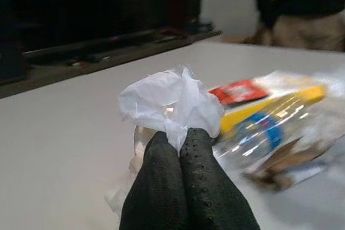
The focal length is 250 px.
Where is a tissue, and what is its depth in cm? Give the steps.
Pixel: (168, 103)
Opposite edges: (152, 129), (202, 84)
Apparent span = √((202 - 152)² + (129 - 84)²) = 67 px
Real span ≈ 2.8 cm
Depth = focal length × real span / apparent span = 250 × 2.8 / 67 = 10.4 cm
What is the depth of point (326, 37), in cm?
105.4
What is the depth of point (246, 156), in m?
0.278
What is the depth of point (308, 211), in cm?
23.0
